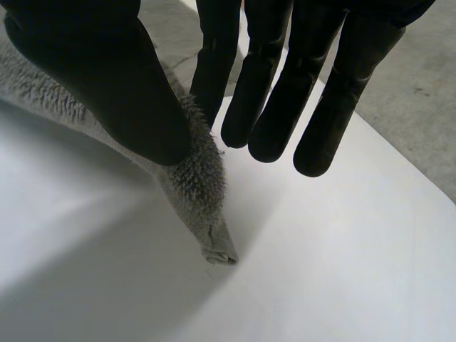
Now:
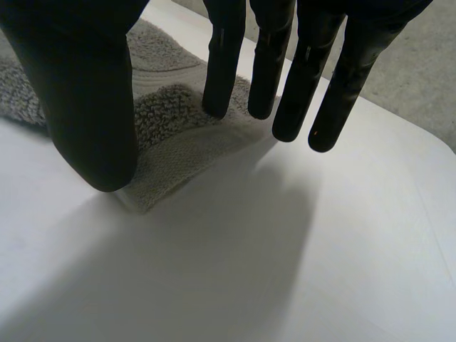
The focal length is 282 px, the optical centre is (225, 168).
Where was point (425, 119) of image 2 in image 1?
[450, 186]
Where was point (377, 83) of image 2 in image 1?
[414, 140]
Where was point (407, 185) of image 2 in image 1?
[403, 265]
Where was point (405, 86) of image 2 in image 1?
[440, 151]
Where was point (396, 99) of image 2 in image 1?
[428, 160]
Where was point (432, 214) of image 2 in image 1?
[416, 298]
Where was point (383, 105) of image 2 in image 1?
[414, 162]
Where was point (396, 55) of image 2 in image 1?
[441, 121]
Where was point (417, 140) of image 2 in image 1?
[434, 210]
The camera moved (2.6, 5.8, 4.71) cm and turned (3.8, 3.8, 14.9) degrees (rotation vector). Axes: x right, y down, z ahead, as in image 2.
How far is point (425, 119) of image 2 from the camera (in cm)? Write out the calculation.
In image 1: (450, 186)
Lens distortion: small
With the camera's turn undone = (450, 186) rotated by (-3.8, -3.8, -14.9) degrees = (421, 150)
Parallax in y = 150 - 119 = 31 px
Pixels from centre = 150 - 168 = -18 px
Depth = (focal length * move down - pixels from centre * move ahead) / parallax = (282 * 5.8 - (-18) * 4.71) / 31 = (1635.6 - (-84.78)) / 31 = 1720.38 / 31 = 55.5 cm
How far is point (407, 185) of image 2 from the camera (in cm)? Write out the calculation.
In image 1: (403, 265)
Lens distortion: small
With the camera's turn undone = (403, 265) rotated by (-3.8, -3.8, -14.9) degrees = (402, 236)
Parallax in y = 236 - 185 = 51 px
Pixels from centre = 236 - 168 = 68 px
Depth = (focal length * move down - pixels from centre * move ahead) / parallax = (282 * 5.8 - 68 * 4.71) / 51 = (1635.6 - 320.28) / 51 = 1315.32 / 51 = 25.8 cm
